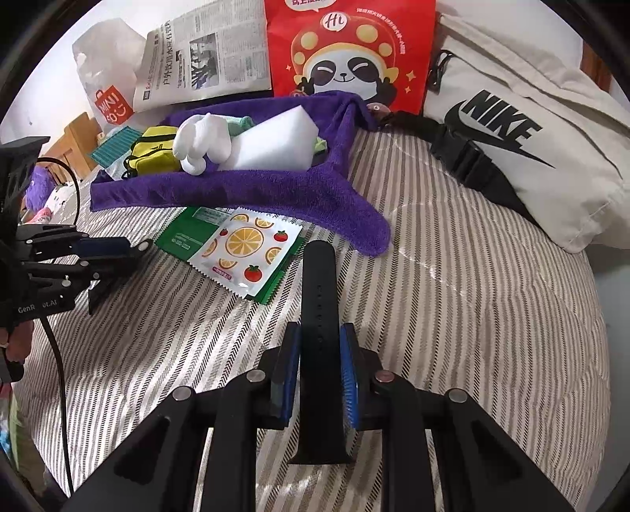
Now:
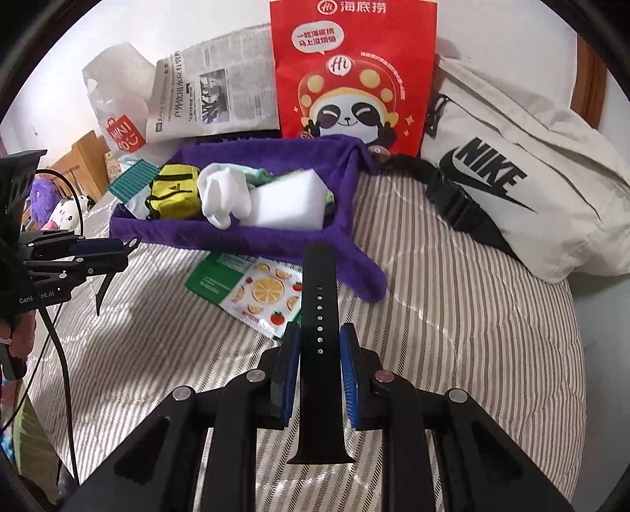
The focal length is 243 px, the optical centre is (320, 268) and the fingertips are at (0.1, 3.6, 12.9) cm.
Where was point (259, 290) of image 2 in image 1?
[234, 242]
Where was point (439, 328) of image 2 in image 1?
[455, 290]
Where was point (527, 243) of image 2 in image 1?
[544, 203]
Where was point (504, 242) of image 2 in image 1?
[519, 202]
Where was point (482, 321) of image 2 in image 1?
[504, 286]
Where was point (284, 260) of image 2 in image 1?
[267, 209]
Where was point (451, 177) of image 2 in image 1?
[459, 130]
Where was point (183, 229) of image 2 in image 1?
[159, 184]
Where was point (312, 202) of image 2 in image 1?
[299, 138]
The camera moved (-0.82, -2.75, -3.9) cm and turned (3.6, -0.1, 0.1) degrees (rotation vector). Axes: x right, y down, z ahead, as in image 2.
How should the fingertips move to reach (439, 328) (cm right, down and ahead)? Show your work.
In image 1: (455, 290)
Lens distortion: too large to triangulate
Depth by eye ~ 18.4 cm
Right of the camera ~ 10.1 cm
Down from the camera ~ 5.1 cm
From the fingertips = (right, down, depth) - fingertips = (10.1, 5.1, 18.4) - (0.1, 3.6, 12.9) = (10.0, 1.5, 5.5) cm
Between the fingers? no
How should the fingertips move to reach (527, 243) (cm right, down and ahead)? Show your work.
In image 1: (544, 203)
Lens distortion: too large to triangulate
Depth by eye ~ 20.0 cm
Right of the camera ~ 23.6 cm
Down from the camera ~ -2.9 cm
From the fingertips = (right, down, depth) - fingertips = (23.6, -2.9, 20.0) - (0.1, 3.6, 12.9) = (23.5, -6.5, 7.1) cm
Between the fingers? no
